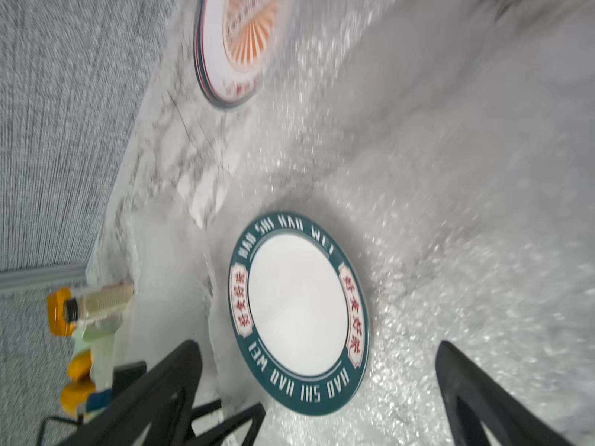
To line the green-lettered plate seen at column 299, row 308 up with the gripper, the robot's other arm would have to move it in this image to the right.
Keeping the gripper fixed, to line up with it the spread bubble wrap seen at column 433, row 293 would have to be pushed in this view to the left.
